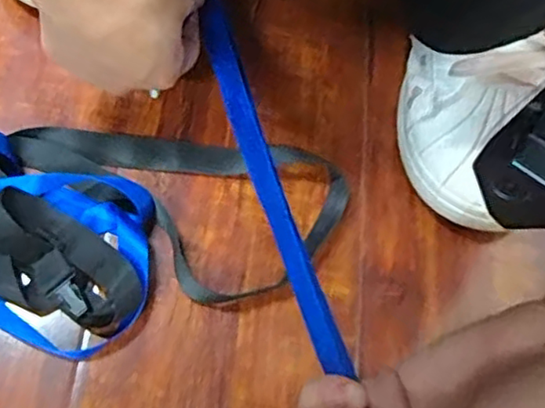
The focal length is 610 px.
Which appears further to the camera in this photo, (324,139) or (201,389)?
(324,139)

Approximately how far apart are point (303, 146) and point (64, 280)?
16.6 cm

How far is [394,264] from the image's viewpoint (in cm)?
37.8

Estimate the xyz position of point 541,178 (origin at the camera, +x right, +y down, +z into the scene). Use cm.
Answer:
(7.7, -0.9, 20.2)

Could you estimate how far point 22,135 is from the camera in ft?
1.127

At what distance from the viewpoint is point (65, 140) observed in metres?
0.356

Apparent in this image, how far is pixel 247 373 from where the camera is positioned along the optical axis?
340mm

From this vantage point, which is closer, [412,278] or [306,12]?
[412,278]

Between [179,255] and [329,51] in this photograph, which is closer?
[179,255]

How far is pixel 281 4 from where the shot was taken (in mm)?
424

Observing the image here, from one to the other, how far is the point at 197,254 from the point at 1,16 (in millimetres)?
208

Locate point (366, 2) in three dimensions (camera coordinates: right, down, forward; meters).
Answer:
(0.064, -0.142, 0.439)

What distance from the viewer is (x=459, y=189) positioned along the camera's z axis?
1.180 feet

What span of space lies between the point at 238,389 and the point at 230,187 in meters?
0.113

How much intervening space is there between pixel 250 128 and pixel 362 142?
0.392ft

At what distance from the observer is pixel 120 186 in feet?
1.141

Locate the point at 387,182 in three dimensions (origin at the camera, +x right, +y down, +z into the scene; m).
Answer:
(0.066, -0.015, 0.392)

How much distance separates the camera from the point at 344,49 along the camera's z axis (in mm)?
420

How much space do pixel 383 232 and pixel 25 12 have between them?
271 mm

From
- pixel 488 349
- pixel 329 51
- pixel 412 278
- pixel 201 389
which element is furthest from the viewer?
pixel 329 51

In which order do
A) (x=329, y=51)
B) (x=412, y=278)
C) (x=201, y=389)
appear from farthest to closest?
(x=329, y=51)
(x=412, y=278)
(x=201, y=389)

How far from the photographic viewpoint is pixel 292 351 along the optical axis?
348mm

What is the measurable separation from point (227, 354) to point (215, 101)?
0.505ft
